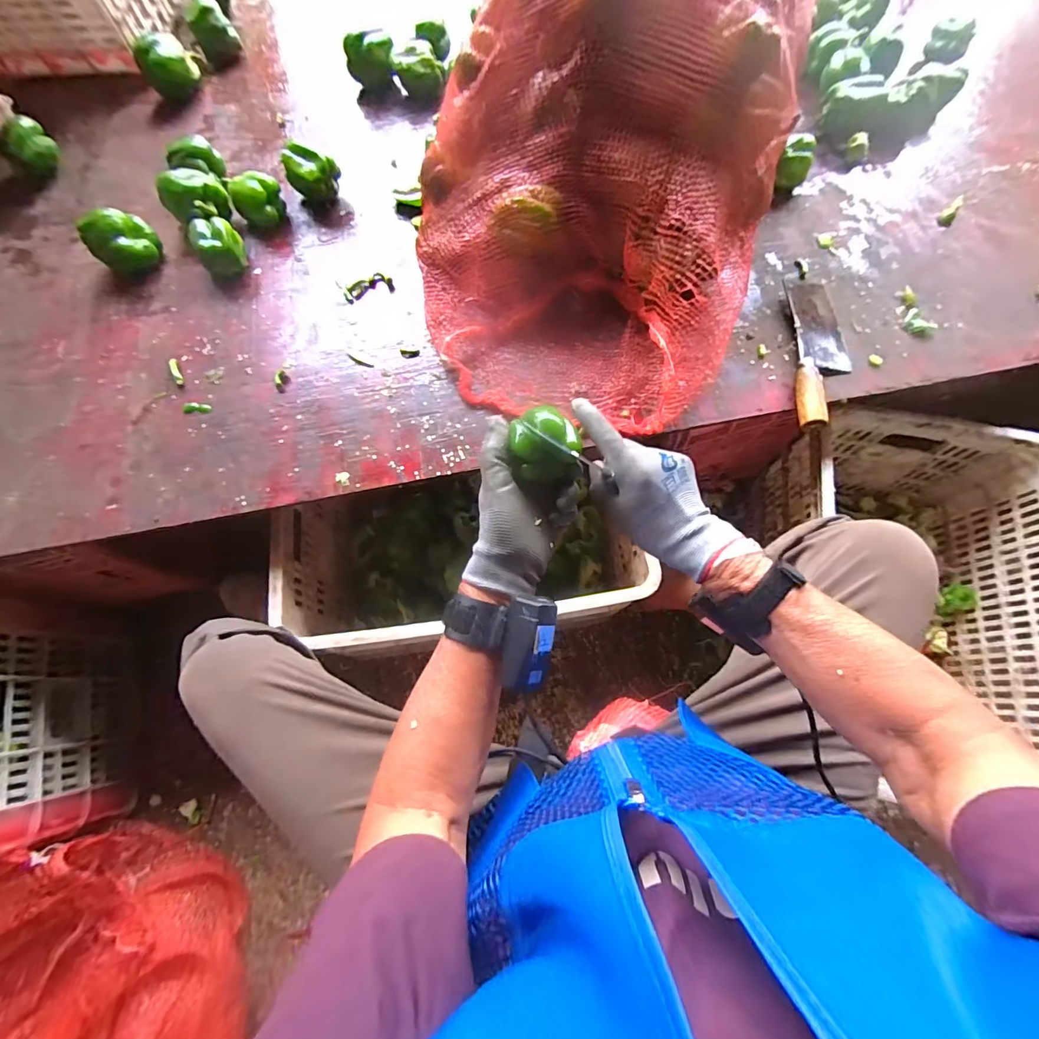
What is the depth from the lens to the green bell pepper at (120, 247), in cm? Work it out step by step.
Opposite edges: (88, 212), (156, 270)
Physical size parallel to the image plane ≈ 13.5 cm
Apparent size = √((156 − 88)² + (270 − 212)²) = 89 px
Focal length ≈ 470 px
Depth = focal length × physical size ÷ apparent size = 470 × 13.5 ÷ 89 = 71.3 cm
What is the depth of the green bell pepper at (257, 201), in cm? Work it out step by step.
Opposite edges: (232, 203), (286, 203)
Physical size parallel to the image plane ≈ 8.5 cm
Apparent size = 286 − 232 = 54 px
Depth = focal length × physical size ÷ apparent size = 470 × 8.5 ÷ 54 = 74.0 cm
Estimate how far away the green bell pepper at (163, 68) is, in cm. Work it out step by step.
Opposite edges: (139, 35), (195, 95)
Physical size parallel to the image plane ≈ 14.6 cm
Apparent size = √((195 − 139)² + (95 − 35)²) = 82 px
Depth = focal length × physical size ÷ apparent size = 470 × 14.6 ÷ 82 = 83.7 cm
